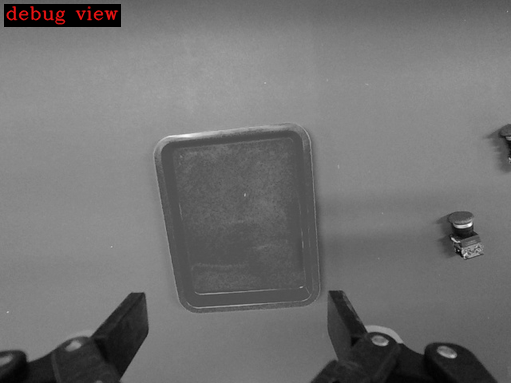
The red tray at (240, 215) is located 401 mm from the end effector's fingertips.
